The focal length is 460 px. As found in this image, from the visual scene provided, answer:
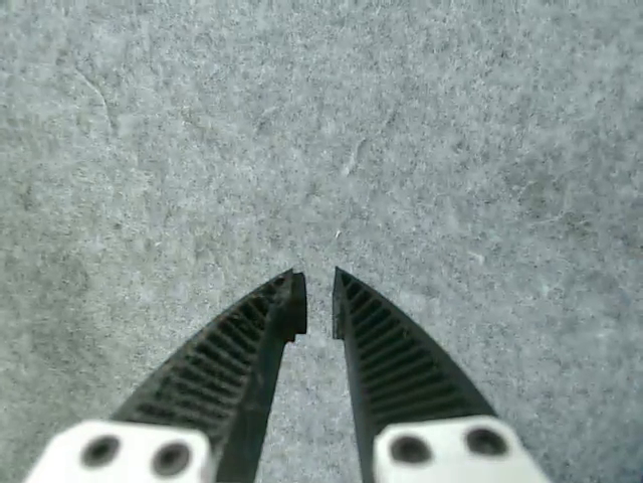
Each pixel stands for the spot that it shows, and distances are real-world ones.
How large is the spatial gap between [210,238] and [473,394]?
0.550 feet

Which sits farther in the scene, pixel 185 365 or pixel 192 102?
pixel 192 102

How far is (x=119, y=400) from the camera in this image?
247mm

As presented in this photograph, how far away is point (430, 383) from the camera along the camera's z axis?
91 mm

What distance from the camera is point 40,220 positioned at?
9.44 inches

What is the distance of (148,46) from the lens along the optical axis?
223mm

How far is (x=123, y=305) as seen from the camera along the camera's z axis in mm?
240

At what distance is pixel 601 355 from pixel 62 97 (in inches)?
11.53

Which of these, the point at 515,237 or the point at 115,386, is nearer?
the point at 515,237

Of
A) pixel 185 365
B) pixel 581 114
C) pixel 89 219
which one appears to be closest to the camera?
pixel 185 365

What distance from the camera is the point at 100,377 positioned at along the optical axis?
9.71 inches

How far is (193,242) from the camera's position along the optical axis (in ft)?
0.76

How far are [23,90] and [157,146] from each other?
0.07m

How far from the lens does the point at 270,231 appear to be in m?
0.23

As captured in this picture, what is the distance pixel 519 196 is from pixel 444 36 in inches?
3.18

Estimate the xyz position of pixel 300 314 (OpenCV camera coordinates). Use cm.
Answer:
(-0.4, 2.3, 13.1)

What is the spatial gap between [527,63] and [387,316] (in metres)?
0.15

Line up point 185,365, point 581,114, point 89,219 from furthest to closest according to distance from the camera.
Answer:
point 89,219 > point 581,114 > point 185,365

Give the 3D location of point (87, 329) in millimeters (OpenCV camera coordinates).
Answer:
(-121, 50, 244)

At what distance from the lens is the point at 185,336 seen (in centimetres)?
24.0

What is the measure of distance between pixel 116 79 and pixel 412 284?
177 mm

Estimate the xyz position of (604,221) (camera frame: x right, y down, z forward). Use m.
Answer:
(0.132, -0.006, 0.211)

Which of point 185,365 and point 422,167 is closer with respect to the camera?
point 185,365
